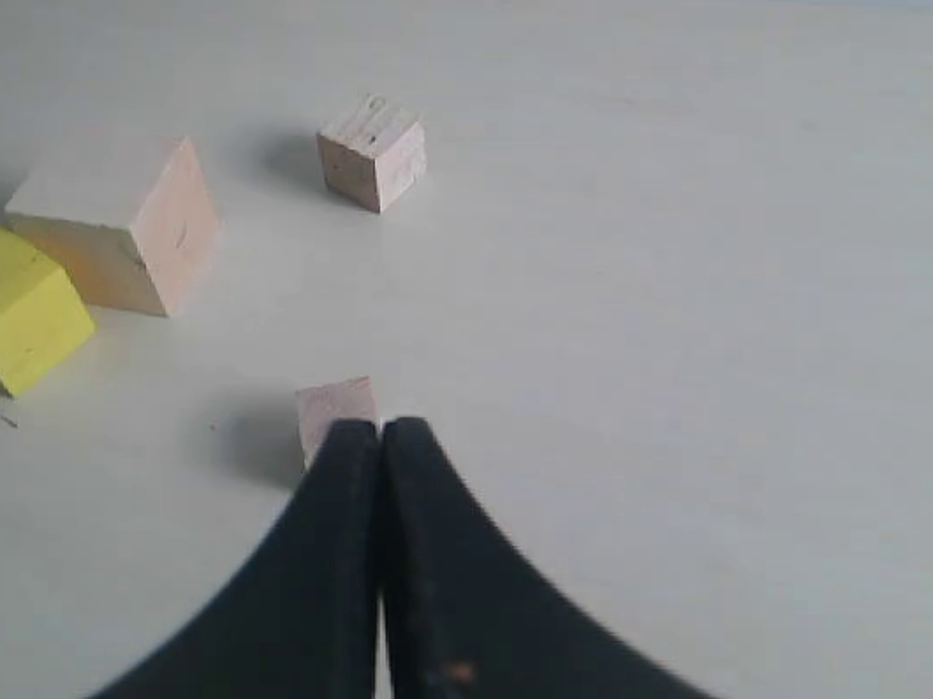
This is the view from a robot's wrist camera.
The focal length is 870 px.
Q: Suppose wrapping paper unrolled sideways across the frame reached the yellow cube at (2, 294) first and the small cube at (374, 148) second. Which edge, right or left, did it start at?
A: left
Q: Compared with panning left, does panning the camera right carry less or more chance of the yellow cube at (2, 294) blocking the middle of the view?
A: less
